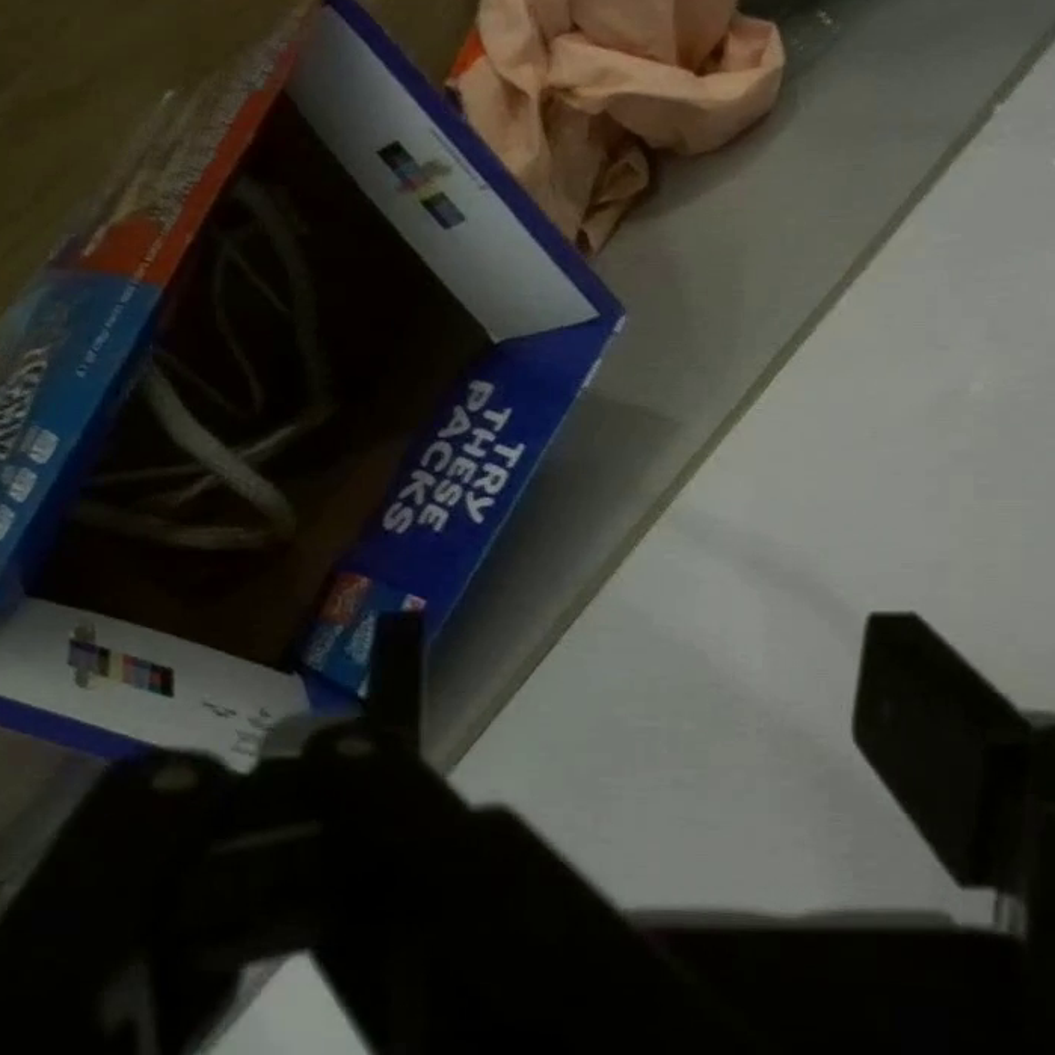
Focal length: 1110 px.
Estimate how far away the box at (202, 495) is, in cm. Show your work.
Real size ≈ 25.8 cm
Opposite edges: (23, 730), (476, 139)
Apparent size = sqrt((476 - 23)^2 + (730 - 139)^2) = 745 px
Distance from the camera = focal length * real size / apparent size = 1110 * 25.8 / 745 = 38.4 cm
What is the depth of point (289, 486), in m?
0.59
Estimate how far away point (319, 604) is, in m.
0.49
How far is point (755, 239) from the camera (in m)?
0.57
